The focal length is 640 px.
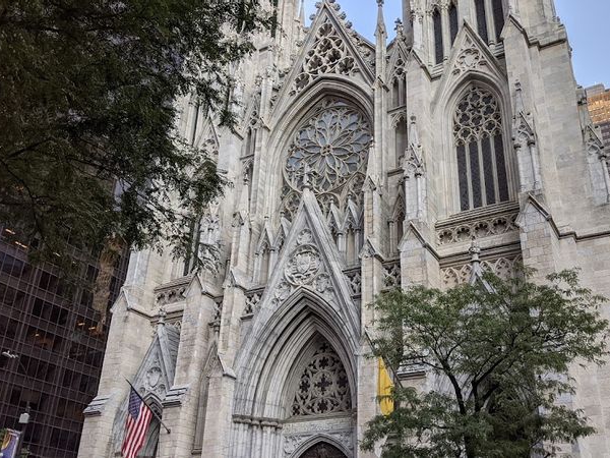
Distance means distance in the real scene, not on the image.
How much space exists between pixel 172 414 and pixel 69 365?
71.6 feet

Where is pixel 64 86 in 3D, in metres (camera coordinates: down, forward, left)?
(-2.00, 9.15, 3.36)

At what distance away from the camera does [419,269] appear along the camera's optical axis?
1963 cm

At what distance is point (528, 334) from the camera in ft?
42.4

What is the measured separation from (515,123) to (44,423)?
32469mm

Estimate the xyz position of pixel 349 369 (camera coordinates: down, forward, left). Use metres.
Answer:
(4.57, 20.77, -1.44)

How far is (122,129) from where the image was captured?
35.1ft

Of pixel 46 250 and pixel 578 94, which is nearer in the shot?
pixel 46 250

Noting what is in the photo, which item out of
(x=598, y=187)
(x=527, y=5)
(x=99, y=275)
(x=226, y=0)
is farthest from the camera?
(x=99, y=275)

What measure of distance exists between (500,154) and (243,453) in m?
13.5

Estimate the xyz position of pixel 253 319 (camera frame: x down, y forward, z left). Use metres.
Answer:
(3.17, 22.71, 1.80)

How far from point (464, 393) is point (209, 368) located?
913 cm

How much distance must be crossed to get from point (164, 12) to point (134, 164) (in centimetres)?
277

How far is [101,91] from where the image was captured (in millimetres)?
10296

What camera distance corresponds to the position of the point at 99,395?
24416mm

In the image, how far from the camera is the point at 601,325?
12.9m

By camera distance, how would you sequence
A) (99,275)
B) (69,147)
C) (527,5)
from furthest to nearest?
(99,275) → (527,5) → (69,147)

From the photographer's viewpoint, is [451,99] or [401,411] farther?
[451,99]

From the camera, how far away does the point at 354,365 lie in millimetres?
20264

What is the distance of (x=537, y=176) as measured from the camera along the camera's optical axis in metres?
19.2

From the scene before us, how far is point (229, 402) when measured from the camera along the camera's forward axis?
2153 cm

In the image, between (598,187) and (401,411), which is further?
(598,187)

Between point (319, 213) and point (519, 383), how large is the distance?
485 inches
